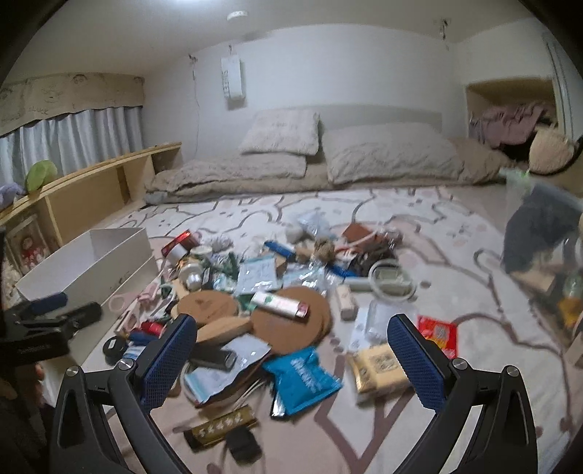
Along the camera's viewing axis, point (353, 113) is 110.3 cm out.
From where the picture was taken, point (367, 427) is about 15.4 cm away.
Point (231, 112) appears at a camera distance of 116.2 cm.
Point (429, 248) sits 42.3 cm from the camera.
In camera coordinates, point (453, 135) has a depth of 105.8 cm.
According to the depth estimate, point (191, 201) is 95.7 cm from the camera.
